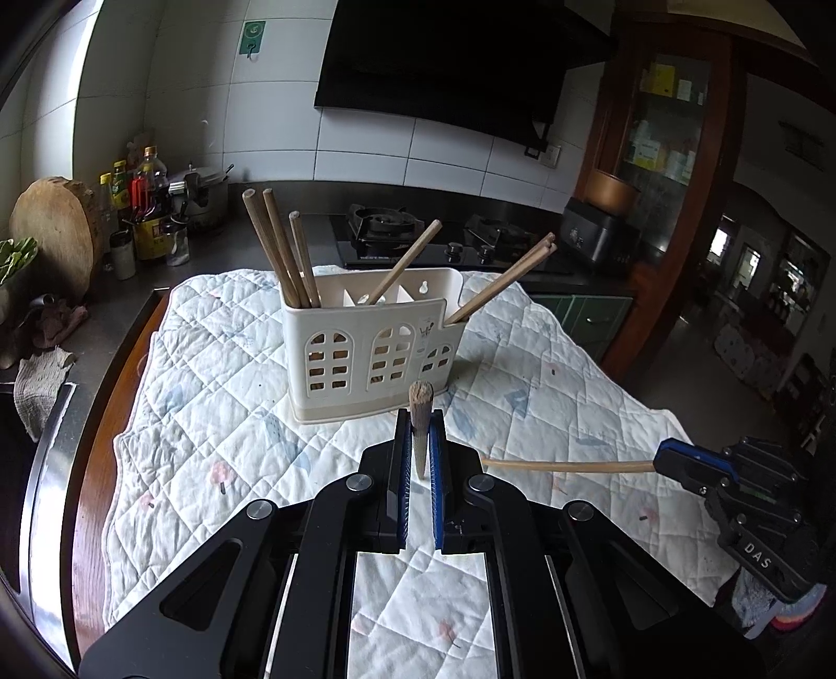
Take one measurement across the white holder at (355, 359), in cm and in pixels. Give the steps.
True span ≈ 15.7 cm
Edges: (370, 271), (384, 412)
Apparent span = sqrt((384 - 370)^2 + (412 - 271)^2) = 142 px
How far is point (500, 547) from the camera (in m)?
0.055
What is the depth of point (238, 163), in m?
0.837
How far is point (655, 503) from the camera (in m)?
0.287
